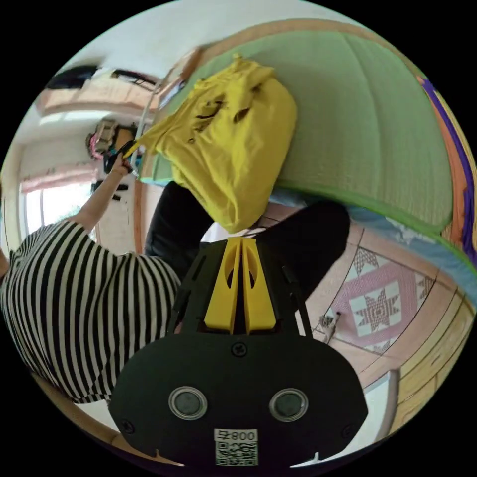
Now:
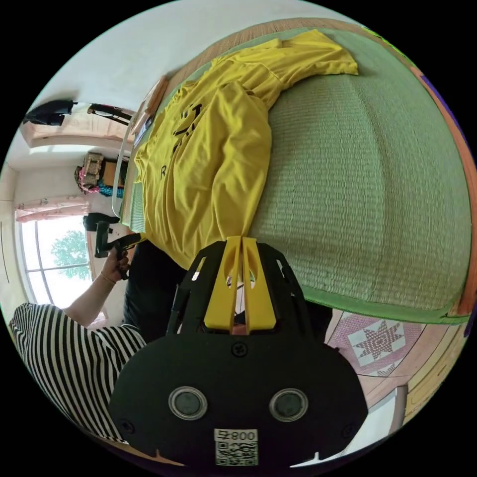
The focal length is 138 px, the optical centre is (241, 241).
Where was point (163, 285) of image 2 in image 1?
[193, 218]
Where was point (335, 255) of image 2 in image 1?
[352, 167]
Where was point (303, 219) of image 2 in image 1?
[331, 145]
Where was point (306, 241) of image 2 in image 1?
[334, 157]
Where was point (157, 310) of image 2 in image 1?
[186, 239]
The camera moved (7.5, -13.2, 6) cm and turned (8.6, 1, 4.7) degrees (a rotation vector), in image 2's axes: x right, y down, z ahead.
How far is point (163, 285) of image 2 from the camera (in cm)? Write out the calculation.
In image 1: (193, 218)
Lens distortion: too large to triangulate
Depth ~ 37.6 cm
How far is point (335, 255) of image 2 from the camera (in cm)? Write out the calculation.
In image 1: (352, 167)
Lens distortion: too large to triangulate
Depth ~ 13.4 cm
